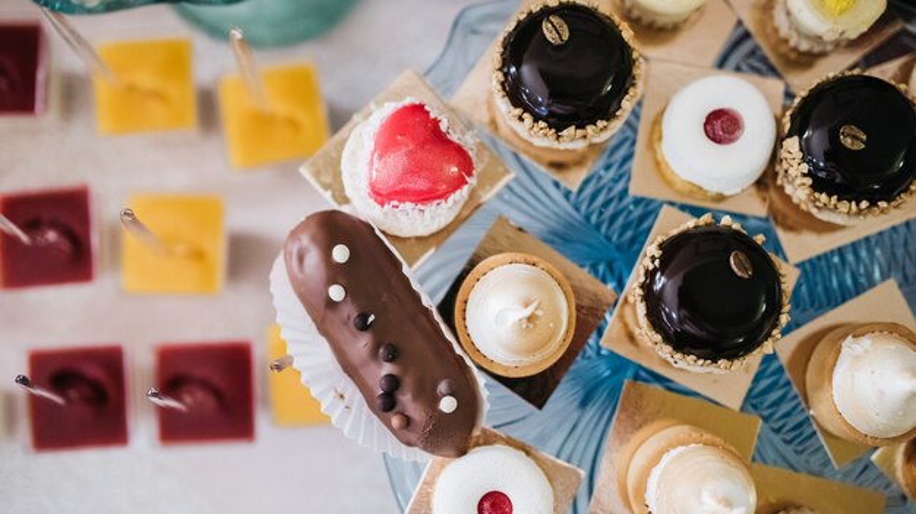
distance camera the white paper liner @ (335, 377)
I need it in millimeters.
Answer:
507
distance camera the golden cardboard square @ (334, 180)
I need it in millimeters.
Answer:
527
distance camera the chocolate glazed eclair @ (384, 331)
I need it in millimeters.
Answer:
493
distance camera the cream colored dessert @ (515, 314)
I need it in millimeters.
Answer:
482
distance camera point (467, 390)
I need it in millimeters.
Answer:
495
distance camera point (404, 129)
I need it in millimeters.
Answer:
499
